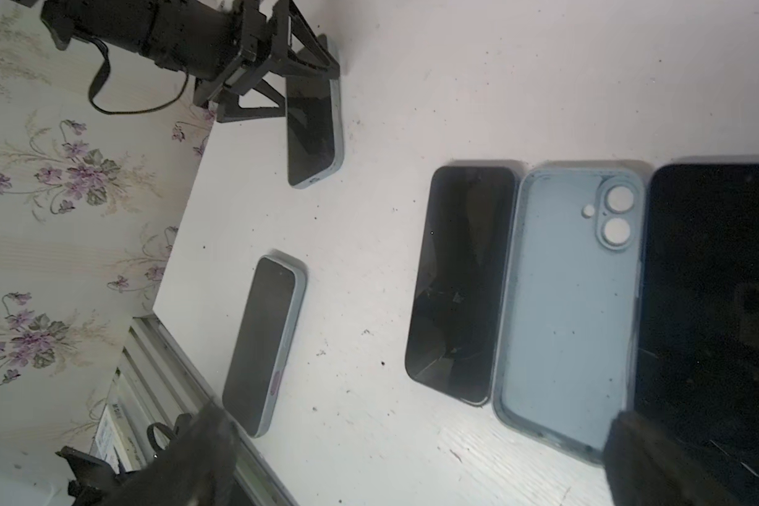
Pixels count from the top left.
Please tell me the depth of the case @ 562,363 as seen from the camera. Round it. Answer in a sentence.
The case @ 562,363 is at a depth of 0.24 meters.

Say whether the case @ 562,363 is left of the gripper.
no

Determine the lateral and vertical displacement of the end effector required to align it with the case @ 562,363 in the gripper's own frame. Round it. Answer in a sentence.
To line the gripper up with the case @ 562,363 in its own frame, it should move 0.09 meters to the right and 0.10 meters down.

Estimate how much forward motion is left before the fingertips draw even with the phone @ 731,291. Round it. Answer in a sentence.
Only counting the approach direction, the phone @ 731,291 is forward of the fingertip plane by 0.10 meters.

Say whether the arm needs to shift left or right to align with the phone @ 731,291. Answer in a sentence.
Relative to the gripper, the phone @ 731,291 is on the right.

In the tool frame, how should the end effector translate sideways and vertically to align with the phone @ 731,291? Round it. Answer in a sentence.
The alignment correction needed for the phone @ 731,291 in the tool frame is 0.15 meters to the right and 0.04 meters down.

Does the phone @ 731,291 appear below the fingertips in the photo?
No.

